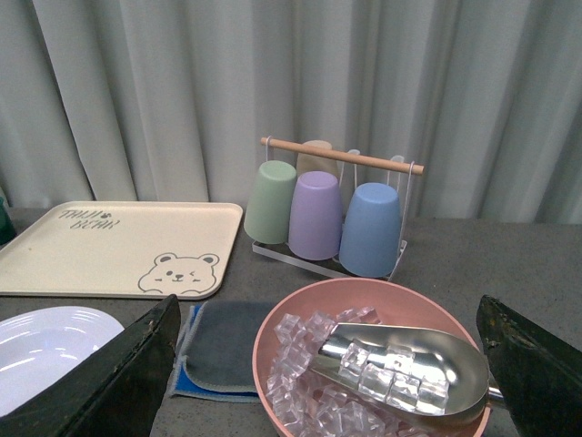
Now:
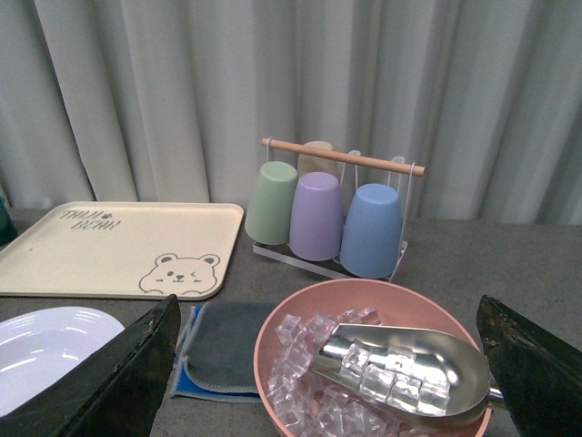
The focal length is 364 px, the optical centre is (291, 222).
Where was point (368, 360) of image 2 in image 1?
[367, 360]
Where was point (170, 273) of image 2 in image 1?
[169, 273]
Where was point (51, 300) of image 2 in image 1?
[50, 300]
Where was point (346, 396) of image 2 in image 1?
[345, 395]
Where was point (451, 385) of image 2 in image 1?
[450, 384]
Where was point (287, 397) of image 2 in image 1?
[286, 396]
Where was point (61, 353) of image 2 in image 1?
[60, 353]
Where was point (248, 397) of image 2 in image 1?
[247, 396]
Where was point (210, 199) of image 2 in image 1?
[209, 199]
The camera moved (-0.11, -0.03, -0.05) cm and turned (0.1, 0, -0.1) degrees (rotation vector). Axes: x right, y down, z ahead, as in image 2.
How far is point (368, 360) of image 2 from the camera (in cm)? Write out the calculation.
Same point in image 1: (367, 360)
Lens distortion: small
With the camera's turn undone = (367, 360) rotated by (-0.1, 0, 0.1) degrees = (367, 361)
Disparity in x = 367 - 368 = -1 px, too small to triangulate
Depth by eye ~ 31.9 cm
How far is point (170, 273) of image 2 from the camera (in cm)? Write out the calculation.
Same point in image 1: (169, 273)
Lens distortion: small
With the camera's turn undone = (169, 273) rotated by (-0.1, 0, 0.1) degrees = (169, 273)
Disparity in x = 169 - 170 = -1 px, too small to triangulate
Depth by eye ~ 56.3 cm
